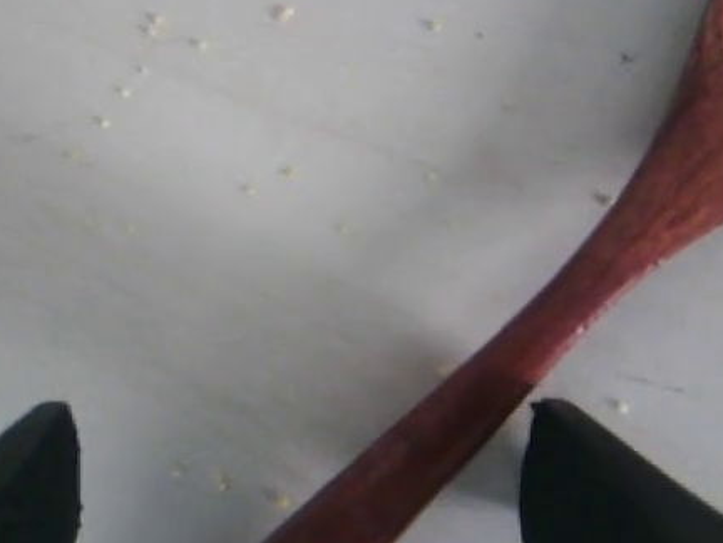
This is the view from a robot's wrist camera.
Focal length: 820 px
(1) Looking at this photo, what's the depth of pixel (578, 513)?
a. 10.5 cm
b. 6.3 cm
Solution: a
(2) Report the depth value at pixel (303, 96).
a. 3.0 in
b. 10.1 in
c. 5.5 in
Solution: c
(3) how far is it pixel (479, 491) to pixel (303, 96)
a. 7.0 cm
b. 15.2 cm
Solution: a
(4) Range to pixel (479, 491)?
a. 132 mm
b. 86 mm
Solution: a
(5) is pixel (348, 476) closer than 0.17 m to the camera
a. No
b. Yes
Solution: b
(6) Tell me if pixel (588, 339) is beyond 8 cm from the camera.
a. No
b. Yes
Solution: b
